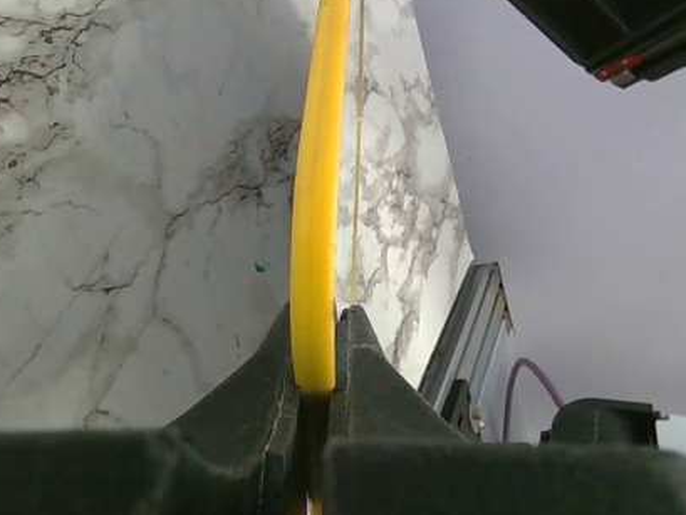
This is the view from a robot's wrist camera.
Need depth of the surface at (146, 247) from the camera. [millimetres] 233 millimetres.
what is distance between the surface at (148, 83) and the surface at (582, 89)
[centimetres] 49.2 centimetres.
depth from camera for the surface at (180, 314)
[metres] 0.245 metres.
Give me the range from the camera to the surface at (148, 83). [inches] 9.6 inches.
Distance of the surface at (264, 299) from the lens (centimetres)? 29.9 centimetres.
